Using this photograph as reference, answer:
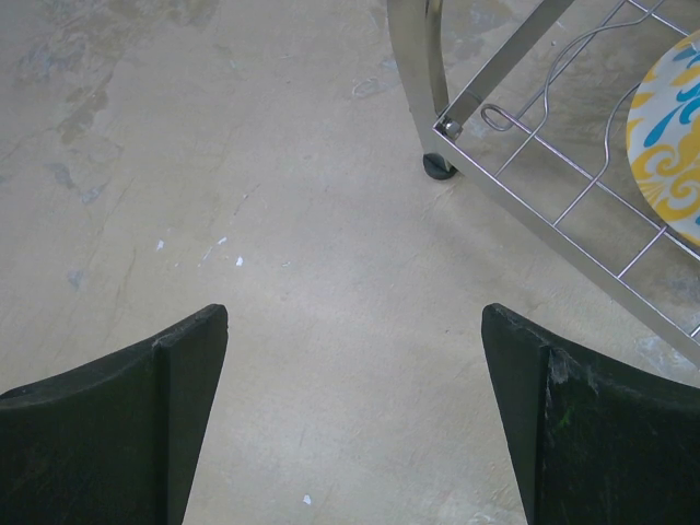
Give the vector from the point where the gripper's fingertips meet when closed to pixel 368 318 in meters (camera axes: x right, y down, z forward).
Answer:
(0.008, 0.016, 0.126)

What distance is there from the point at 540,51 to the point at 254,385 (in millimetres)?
286

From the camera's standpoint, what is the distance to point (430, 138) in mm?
241

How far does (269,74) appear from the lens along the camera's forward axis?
0.321 metres

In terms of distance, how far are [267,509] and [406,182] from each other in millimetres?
231

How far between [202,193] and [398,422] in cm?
21.6

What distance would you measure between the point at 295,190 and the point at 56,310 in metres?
0.226

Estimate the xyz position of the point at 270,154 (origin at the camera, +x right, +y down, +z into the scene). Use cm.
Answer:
(-6.3, -8.3, 31.2)

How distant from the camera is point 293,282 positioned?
0.961 ft

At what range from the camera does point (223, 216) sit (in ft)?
1.034

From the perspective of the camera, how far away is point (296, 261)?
0.294 meters

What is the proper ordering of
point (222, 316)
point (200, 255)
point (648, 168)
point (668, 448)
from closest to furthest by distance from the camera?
1. point (668, 448)
2. point (222, 316)
3. point (648, 168)
4. point (200, 255)

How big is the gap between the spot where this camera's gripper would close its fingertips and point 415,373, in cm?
12.9

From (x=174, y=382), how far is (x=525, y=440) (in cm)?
9.1

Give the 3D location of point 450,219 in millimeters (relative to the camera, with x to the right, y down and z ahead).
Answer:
(58, -31, 270)

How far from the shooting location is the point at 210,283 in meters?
0.310

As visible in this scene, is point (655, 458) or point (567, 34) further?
point (567, 34)

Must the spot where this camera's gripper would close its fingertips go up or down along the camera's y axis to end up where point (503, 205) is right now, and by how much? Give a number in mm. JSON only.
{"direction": "up", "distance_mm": 48}

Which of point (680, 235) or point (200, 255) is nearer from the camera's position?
point (680, 235)

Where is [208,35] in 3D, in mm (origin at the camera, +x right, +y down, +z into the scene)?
(-120, -188, 342)

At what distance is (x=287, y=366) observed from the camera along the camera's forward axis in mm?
286

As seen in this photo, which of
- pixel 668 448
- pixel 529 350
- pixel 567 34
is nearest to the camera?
pixel 668 448

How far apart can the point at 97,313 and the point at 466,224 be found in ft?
0.941

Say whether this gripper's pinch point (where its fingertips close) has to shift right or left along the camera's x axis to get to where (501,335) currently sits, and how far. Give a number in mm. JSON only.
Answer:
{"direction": "right", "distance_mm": 45}

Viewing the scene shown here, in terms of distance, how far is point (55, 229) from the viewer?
0.358 metres

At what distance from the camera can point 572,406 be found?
87 millimetres

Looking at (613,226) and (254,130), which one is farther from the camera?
(254,130)
